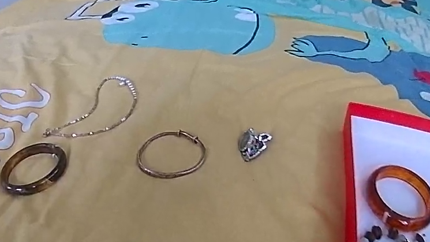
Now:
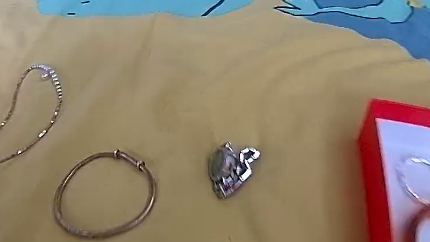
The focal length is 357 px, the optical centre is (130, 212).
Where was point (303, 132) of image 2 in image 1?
[300, 126]
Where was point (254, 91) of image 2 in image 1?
[269, 102]
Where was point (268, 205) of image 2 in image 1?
[277, 163]
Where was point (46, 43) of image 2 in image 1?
[117, 63]
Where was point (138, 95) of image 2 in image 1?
[192, 100]
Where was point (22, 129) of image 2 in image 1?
[107, 116]
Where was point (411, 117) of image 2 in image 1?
[376, 115]
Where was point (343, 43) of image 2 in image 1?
[332, 75]
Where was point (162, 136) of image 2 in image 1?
[209, 124]
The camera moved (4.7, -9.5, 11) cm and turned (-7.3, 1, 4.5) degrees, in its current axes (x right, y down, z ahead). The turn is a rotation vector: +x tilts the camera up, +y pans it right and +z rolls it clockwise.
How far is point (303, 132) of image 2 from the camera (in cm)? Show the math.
Same point in image 1: (300, 126)
Lens distortion: too large to triangulate
Estimated depth ≈ 22.5 cm
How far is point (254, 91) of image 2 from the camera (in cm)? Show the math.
Same point in image 1: (269, 102)
Lens distortion: too large to triangulate
Estimated depth ≈ 25.5 cm
